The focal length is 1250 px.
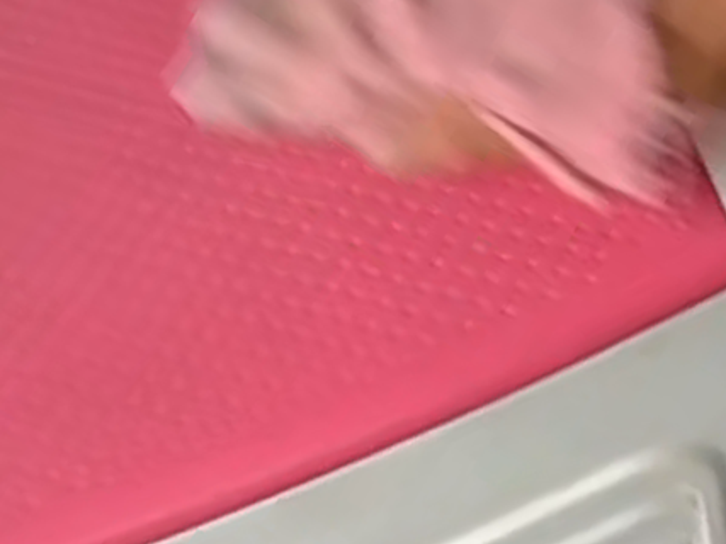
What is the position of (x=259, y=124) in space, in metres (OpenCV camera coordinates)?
(-0.030, -0.044, 0.385)

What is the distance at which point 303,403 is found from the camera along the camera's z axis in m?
0.331

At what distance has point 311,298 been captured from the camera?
35.1cm

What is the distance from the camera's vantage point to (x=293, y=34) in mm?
381

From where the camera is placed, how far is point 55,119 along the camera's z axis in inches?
16.26

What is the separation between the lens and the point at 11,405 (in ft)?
1.138

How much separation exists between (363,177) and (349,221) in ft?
0.051

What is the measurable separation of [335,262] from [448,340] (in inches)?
1.72

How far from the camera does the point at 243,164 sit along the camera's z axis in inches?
15.20

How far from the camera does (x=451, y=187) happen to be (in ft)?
1.191

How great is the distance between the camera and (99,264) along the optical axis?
37.2 centimetres

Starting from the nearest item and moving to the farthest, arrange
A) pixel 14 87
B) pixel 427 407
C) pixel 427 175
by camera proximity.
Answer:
pixel 427 407, pixel 427 175, pixel 14 87

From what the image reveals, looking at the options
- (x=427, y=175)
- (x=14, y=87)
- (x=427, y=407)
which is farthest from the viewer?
(x=14, y=87)

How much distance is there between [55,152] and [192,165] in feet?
0.147

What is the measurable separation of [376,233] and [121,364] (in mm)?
78

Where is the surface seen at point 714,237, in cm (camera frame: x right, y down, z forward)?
(9.8, -1.0, 34.1)

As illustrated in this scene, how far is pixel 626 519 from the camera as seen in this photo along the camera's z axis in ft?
1.328

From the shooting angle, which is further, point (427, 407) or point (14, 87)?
point (14, 87)

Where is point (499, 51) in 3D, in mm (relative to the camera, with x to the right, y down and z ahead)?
(37, -60, 341)

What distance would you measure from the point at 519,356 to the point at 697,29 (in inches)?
4.03

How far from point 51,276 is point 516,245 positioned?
0.133 m

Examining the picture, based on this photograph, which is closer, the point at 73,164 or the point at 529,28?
the point at 529,28

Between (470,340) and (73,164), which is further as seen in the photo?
(73,164)
